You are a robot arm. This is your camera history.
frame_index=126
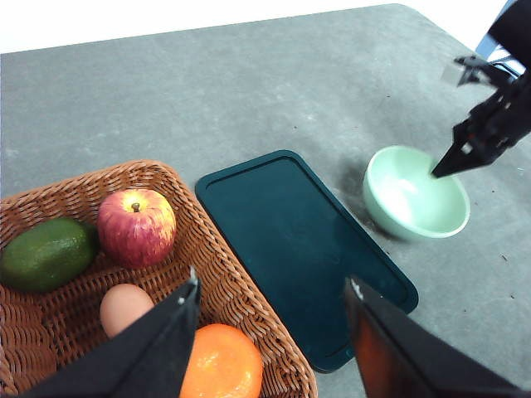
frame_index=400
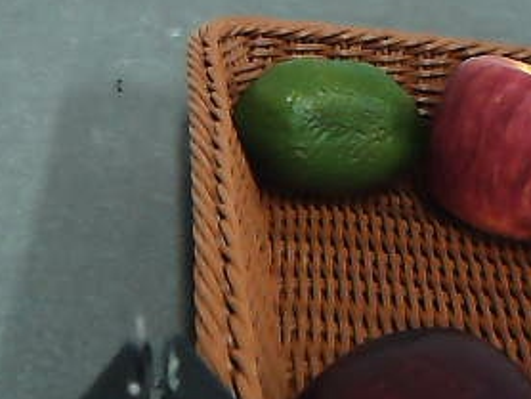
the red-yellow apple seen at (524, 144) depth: 34.2 cm
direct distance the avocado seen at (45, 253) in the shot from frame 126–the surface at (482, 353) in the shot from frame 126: 45.3 cm
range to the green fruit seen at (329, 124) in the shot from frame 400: 35.3 cm
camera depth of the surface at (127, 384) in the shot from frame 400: 11.0 cm
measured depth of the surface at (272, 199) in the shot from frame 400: 37.6 cm
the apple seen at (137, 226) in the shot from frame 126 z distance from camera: 33.8 cm
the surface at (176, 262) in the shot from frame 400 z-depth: 34.4 cm
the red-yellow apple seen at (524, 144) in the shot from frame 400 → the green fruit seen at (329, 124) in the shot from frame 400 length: 7.3 cm
